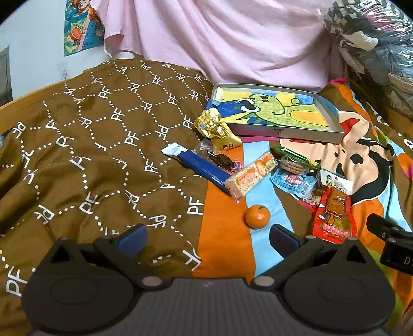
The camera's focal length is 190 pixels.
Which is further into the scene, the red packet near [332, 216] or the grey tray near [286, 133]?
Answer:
the grey tray
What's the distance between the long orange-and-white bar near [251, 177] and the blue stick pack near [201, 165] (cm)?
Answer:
9.8 cm
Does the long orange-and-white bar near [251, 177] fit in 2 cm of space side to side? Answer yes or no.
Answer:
no
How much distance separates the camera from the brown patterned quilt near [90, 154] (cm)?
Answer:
24.2 cm
